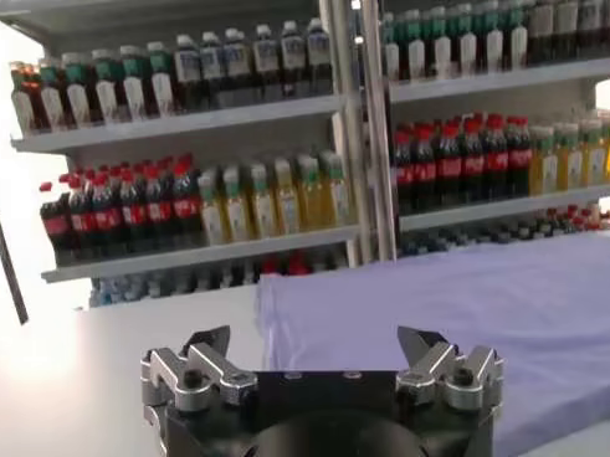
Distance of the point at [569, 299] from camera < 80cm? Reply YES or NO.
YES.
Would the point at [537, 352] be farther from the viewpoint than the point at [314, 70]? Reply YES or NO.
NO.
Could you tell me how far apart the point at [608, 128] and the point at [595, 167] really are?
11.3cm.
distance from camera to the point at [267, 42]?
106.9cm.
